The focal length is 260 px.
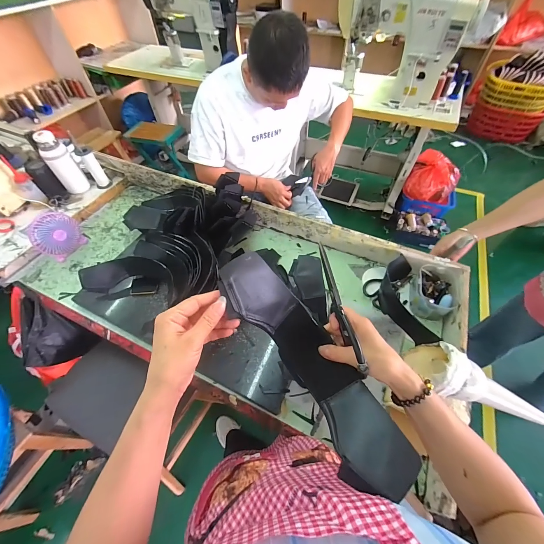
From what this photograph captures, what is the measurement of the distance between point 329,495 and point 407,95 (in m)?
1.68

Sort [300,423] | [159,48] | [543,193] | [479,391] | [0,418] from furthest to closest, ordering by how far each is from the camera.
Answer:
[159,48] > [0,418] > [543,193] > [300,423] > [479,391]

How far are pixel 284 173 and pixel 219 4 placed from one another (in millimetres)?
1053

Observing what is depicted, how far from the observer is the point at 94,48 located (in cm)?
199.7

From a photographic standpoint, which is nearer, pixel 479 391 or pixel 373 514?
pixel 373 514

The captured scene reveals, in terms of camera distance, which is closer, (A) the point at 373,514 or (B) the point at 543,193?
(A) the point at 373,514

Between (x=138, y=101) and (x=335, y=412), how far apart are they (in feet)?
8.86

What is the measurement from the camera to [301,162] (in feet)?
6.93

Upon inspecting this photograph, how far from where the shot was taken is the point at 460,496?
0.32 metres

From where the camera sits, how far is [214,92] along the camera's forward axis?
89.0 cm

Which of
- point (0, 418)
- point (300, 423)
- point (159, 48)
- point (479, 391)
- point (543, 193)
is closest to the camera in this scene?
point (479, 391)

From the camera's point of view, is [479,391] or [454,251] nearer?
[479,391]

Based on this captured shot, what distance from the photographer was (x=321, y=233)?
805 millimetres

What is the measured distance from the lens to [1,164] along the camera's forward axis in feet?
2.74

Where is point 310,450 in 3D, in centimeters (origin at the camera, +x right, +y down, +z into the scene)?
(6.8, 31.7, 46.0)

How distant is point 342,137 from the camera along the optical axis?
3.421 ft

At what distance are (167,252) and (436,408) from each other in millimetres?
666

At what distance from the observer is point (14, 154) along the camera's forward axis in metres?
0.92

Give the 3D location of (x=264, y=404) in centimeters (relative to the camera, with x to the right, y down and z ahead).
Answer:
(-1.6, 28.9, 56.5)

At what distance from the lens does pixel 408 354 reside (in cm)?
55.3

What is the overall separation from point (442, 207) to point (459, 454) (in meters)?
1.73

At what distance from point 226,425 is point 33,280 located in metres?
0.93

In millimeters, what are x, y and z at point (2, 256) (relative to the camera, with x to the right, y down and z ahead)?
(-840, -48, 807)
